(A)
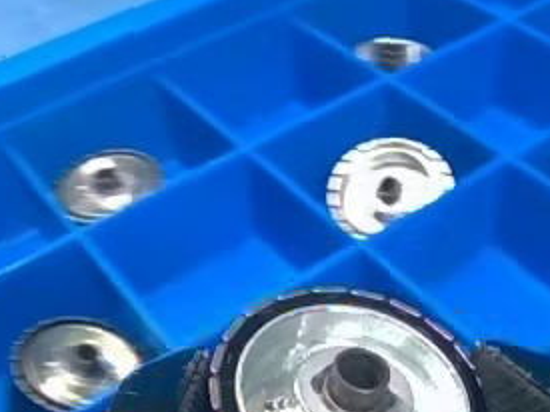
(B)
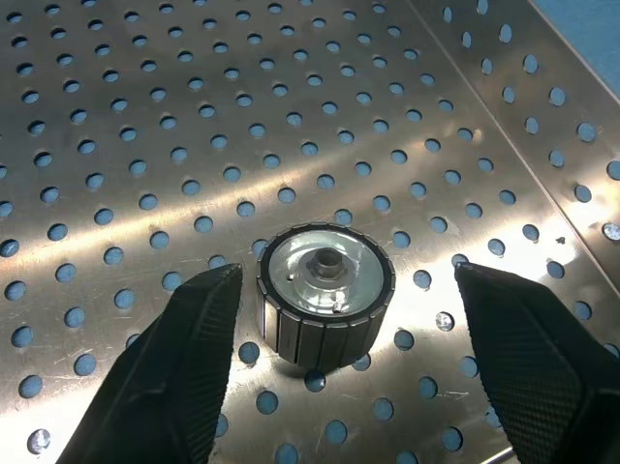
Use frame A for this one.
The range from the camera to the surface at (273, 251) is 25 centimetres.
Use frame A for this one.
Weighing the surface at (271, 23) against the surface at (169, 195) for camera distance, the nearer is the surface at (169, 195).
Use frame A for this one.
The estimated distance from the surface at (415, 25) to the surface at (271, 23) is 6 centimetres.
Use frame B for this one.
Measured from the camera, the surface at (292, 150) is 18 centimetres away.
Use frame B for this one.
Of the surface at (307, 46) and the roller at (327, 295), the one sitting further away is the surface at (307, 46).
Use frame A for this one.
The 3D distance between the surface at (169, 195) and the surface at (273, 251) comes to 4 centimetres.
